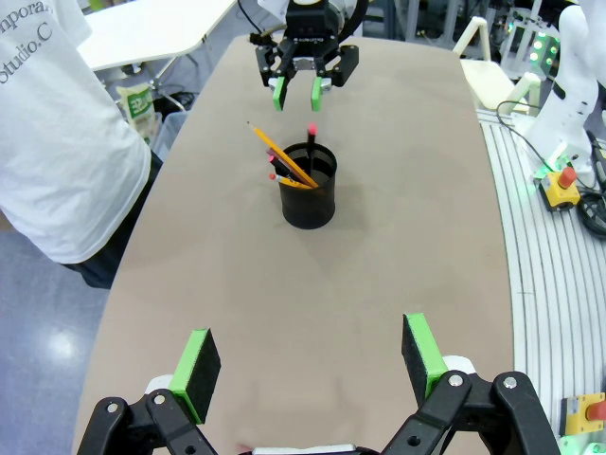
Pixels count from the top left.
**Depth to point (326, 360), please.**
42.0 cm

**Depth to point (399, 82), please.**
68.8 cm

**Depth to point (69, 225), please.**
56.8 cm

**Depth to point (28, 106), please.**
40.4 cm

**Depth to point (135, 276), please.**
49.0 cm

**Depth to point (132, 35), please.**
93.1 cm

